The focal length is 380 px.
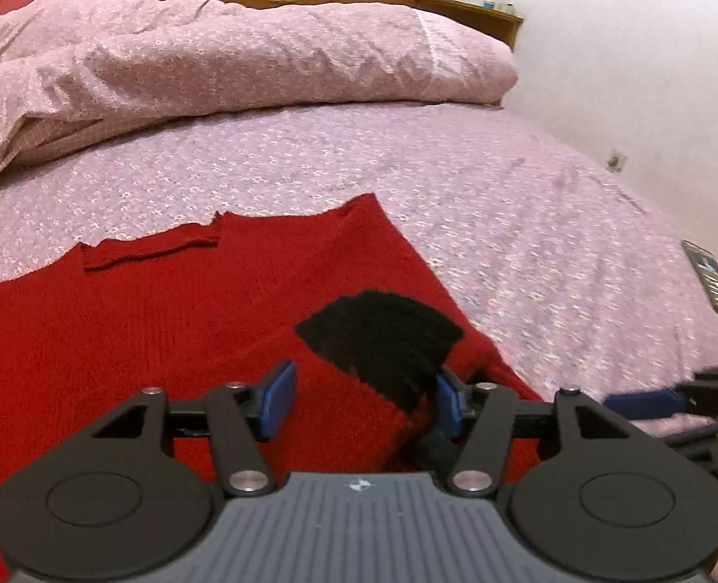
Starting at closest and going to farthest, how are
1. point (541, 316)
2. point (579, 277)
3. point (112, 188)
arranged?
point (541, 316), point (579, 277), point (112, 188)

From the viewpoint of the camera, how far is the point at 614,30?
1.098 m

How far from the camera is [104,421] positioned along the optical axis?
7.5 centimetres

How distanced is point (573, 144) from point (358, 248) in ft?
5.912

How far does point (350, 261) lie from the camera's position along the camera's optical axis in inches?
10.34

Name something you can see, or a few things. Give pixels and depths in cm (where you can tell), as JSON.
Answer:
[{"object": "red sweater", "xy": [109, 327], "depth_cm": 22.0}, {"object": "rumpled duvet", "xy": [210, 64], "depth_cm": 46.2}, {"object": "bed", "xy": [514, 205], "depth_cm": 40.4}, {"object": "remote control", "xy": [714, 281]}]

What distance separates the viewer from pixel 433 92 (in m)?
0.680

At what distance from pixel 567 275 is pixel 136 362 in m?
0.359

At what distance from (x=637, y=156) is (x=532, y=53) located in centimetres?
79.6

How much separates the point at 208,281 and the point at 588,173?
0.583 m

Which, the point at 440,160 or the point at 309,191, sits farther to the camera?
the point at 440,160

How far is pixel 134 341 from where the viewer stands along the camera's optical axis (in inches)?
8.44

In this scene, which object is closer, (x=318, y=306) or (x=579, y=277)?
(x=318, y=306)

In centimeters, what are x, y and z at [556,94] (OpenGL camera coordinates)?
(100.1, 99.4, -154.5)

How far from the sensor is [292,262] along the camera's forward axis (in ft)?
0.924

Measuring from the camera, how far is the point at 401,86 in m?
0.641

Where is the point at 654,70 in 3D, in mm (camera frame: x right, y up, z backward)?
(1245, 921, -1015)

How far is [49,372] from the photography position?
181mm
